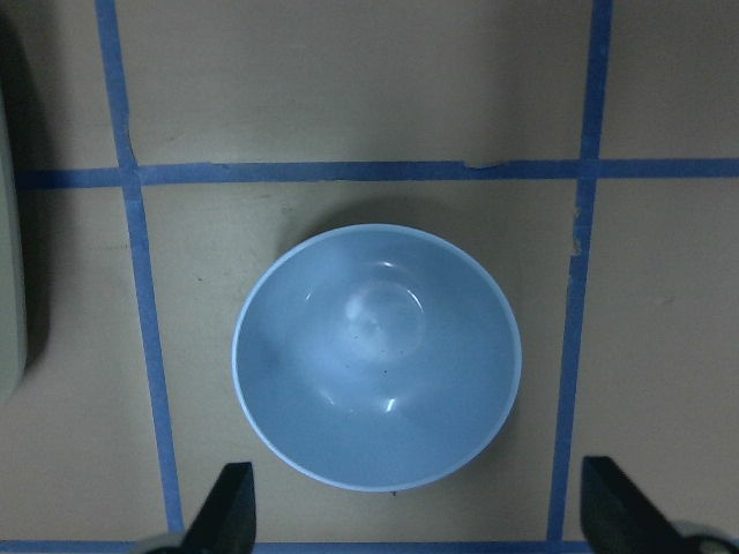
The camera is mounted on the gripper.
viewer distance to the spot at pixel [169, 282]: 11.7 inches
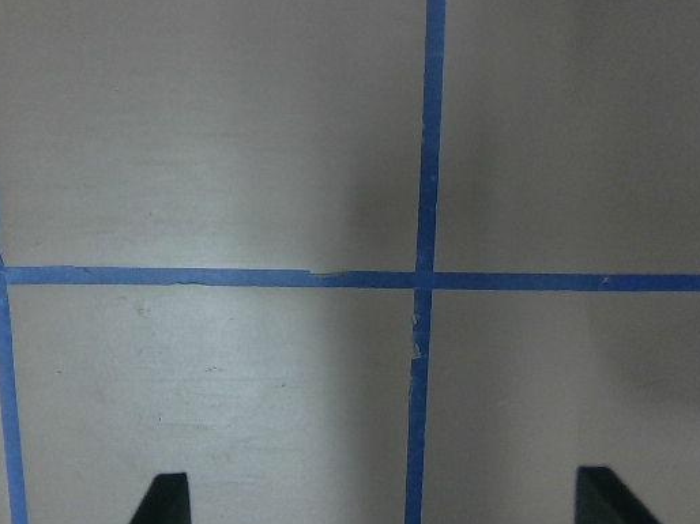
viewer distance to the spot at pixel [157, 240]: 13.7 inches
